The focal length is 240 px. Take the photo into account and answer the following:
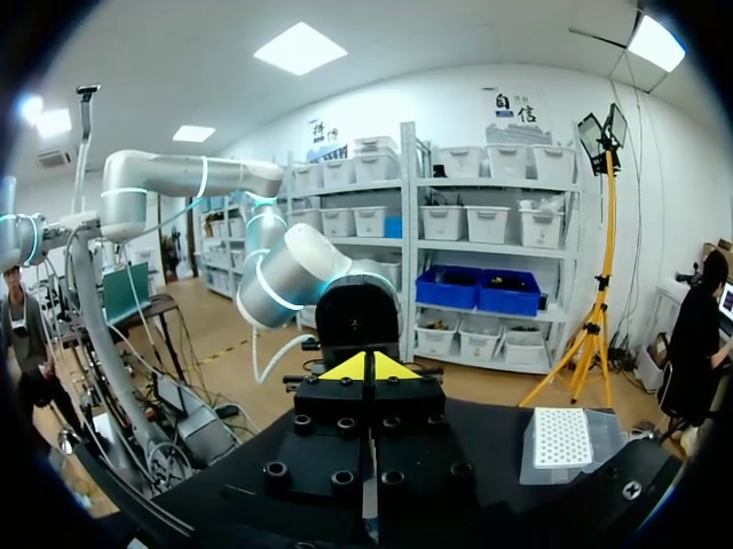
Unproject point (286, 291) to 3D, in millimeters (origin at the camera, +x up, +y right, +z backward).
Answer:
(-34, -119, -325)

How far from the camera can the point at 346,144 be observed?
2.326 m

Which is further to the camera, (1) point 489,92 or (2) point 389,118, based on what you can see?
(2) point 389,118

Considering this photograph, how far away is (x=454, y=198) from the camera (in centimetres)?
183.5

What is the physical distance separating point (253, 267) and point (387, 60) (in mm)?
2325

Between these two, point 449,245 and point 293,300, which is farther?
point 449,245

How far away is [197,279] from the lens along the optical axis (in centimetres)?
446.0

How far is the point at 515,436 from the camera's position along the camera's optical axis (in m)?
0.294

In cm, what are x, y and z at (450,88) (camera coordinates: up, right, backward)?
(163.9, 72.7, -168.7)

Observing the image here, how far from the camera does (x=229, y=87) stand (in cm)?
173.1

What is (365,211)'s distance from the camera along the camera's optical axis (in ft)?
5.933

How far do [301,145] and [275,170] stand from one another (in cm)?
242.2

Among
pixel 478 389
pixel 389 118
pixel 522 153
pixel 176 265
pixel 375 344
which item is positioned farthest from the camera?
pixel 176 265

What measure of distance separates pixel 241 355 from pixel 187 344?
717mm

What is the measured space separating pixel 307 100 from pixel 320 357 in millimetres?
2887

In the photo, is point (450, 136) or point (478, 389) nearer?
point (478, 389)

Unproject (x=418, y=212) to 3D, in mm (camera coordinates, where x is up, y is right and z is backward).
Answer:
(376, 322, -1605)

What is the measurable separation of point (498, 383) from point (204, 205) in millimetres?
4381

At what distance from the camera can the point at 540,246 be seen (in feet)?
4.004

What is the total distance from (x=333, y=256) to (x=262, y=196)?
1.238ft

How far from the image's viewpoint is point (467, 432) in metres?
0.332

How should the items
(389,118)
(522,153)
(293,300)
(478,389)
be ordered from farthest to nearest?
(389,118) > (478,389) > (522,153) > (293,300)

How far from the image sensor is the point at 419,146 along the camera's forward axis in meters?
1.735
